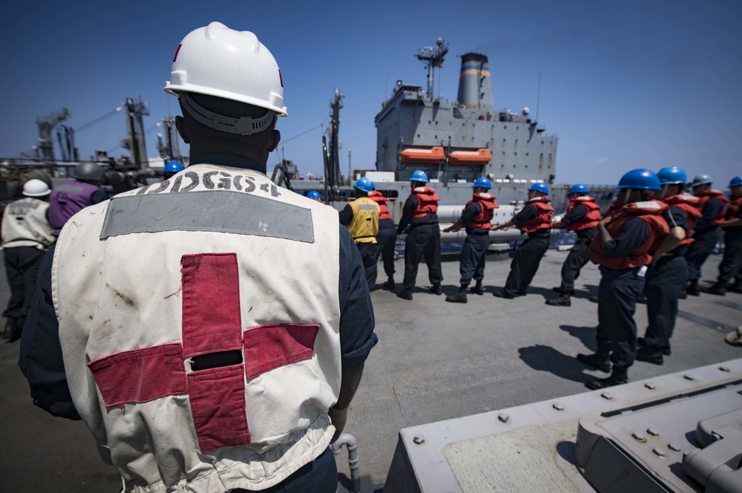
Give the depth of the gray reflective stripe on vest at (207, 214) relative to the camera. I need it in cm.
71.3 cm
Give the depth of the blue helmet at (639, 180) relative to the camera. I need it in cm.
195.7 cm
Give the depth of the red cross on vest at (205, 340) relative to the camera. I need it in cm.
67.4 cm
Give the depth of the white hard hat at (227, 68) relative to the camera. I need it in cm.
79.2 cm
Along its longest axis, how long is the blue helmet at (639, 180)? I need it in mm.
218 mm
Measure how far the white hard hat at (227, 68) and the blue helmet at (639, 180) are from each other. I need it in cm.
209.5 cm
